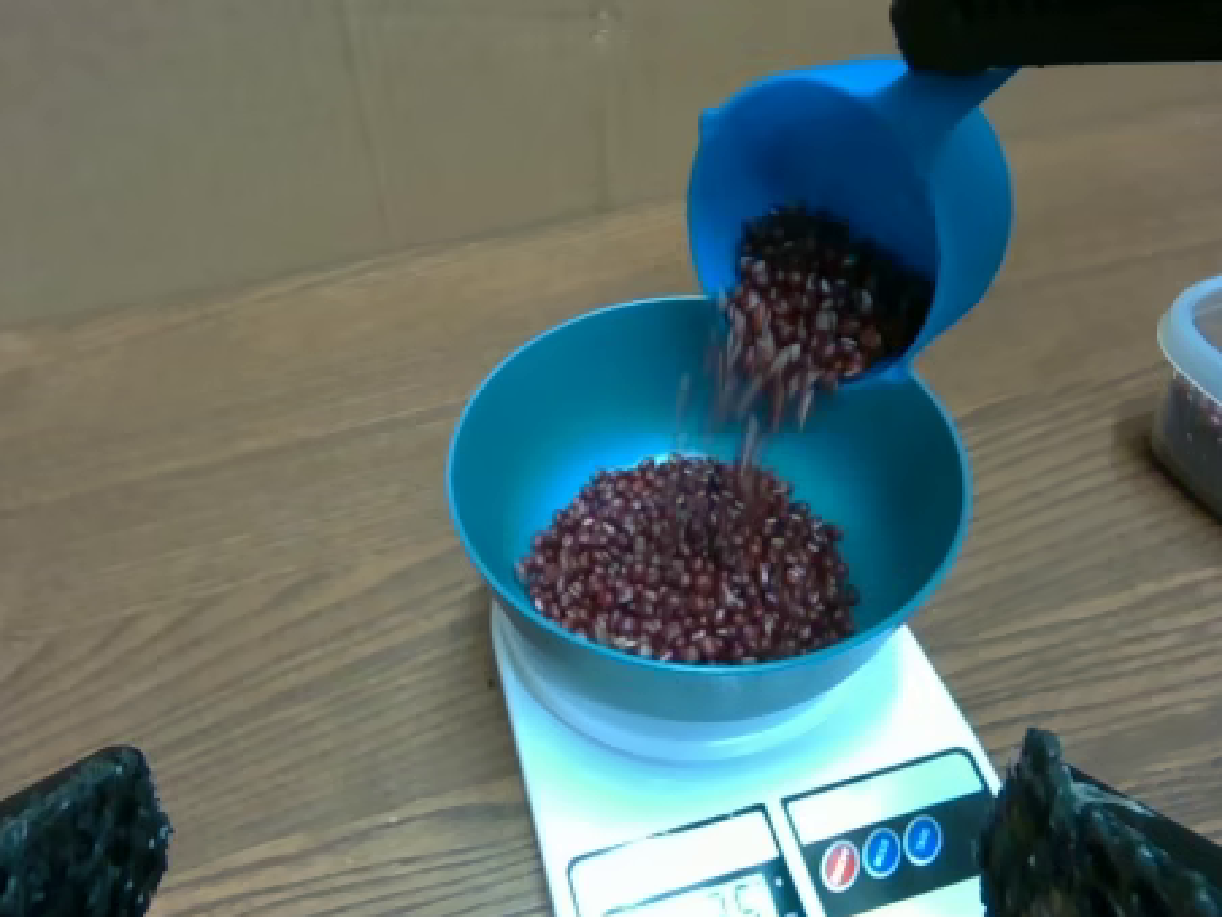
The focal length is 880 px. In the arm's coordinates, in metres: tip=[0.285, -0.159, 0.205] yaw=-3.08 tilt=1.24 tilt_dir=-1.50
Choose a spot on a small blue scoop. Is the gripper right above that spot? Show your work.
Small blue scoop: pixel (855, 139)
Going straight down, the gripper lands: below the image
Error right in the image ≈ 0.065 m
Error up in the image ≈ 0.172 m
Image right, in the arm's axes = (cos(yaw), sin(yaw)) = (cos(-3.08), sin(-3.08)) = (-0.998, -0.062)
Image up, in the arm's axes = (-sin(yaw), cos(yaw)) = (0.062, -0.998)
Move = error right × image right + error up × image up = 0.065 × (-0.998, -0.062) + 0.172 × (0.062, -0.998) = (-0.054, -0.176) m
Target = tip + move = (0.285, -0.159) + (-0.054, -0.176) = (0.231, -0.335) m
Distance to move = √((-0.054)² + (-0.176)²) = 0.184 m
Lined up (within 0.02 m)? 0.184 ≥ 0.02, so no
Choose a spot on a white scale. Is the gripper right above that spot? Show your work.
White scale: pixel (761, 839)
Going straight down, the gripper lands: below the image
Error right in the image ≈ 0.050 m
Error up in the image ≈ 0.077 m
Image right, in the arm's axes = (cos(yaw), sin(yaw)) = (cos(-3.08), sin(-3.08)) = (-0.998, -0.062)
Image up, in the arm's axes = (-sin(yaw), cos(yaw)) = (0.062, -0.998)
Move = error right × image right + error up × image up = 0.050 × (-0.998, -0.062) + 0.077 × (0.062, -0.998) = (-0.045, -0.080) m
Target = tip + move = (0.285, -0.159) + (-0.045, -0.080) = (0.240, -0.239) m
Distance to move = √((-0.045)² + (-0.080)²) = 0.092 m
Lined up (within 0.02 m)? 0.092 ≥ 0.02, so no
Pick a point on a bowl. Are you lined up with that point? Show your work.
Bowl: pixel (574, 409)
Going straight down, the gripper lands: below the image
Error right in the image ≈ -0.012 m
Error up in the image ≈ 0.229 m
Image right, in the arm's axes = (cos(yaw), sin(yaw)) = (cos(-3.08), sin(-3.08)) = (-0.998, -0.062)
Image up, in the arm's axes = (-sin(yaw), cos(yaw)) = (0.062, -0.998)
Move = error right × image right + error up × image up = -0.012 × (-0.998, -0.062) + 0.229 × (0.062, -0.998) = (0.026, -0.228) m
Target = tip + move = (0.285, -0.159) + (0.026, -0.228) = (0.311, -0.387) m
Distance to move = √(0.026² + (-0.228)²) = 0.229 m
Lined up (within 0.02 m)? 0.229 ≥ 0.02, so no
